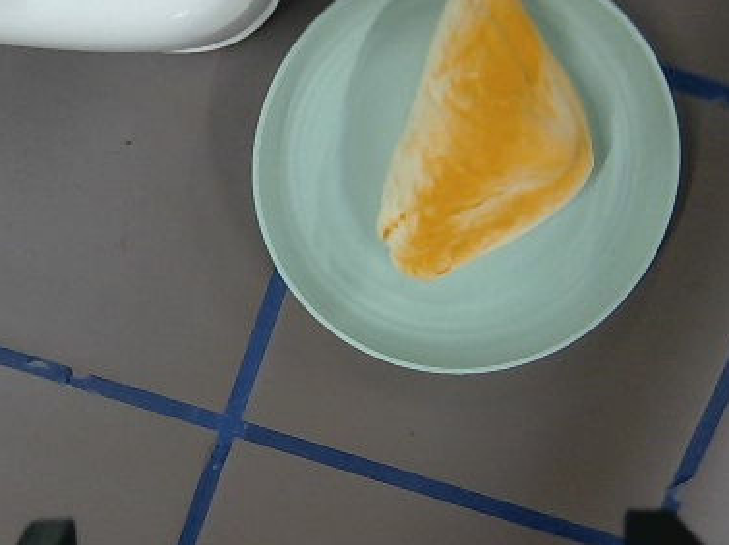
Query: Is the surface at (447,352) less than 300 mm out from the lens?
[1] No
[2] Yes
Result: 1
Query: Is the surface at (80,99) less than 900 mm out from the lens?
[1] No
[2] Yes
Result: 2
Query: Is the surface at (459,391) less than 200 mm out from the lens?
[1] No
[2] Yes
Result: 1
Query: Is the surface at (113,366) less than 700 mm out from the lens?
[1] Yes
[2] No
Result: 1
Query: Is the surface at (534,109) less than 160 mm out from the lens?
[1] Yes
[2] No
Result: 2
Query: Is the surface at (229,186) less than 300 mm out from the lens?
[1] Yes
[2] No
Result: 2
